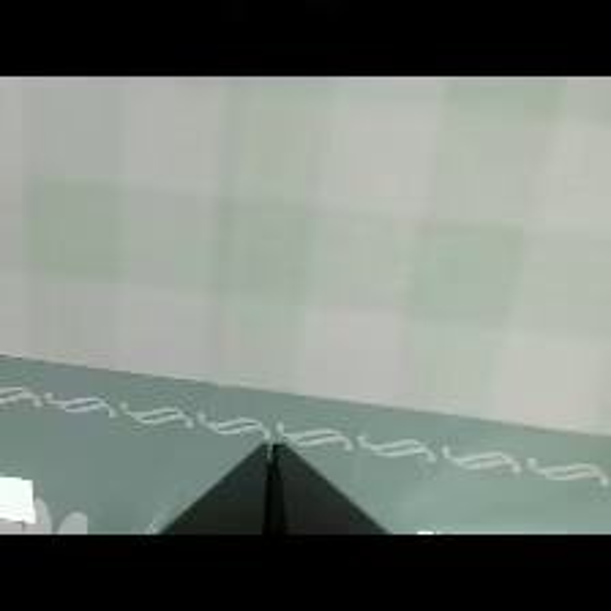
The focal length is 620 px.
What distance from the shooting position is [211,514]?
0.461 feet

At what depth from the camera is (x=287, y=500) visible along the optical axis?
0.503 feet
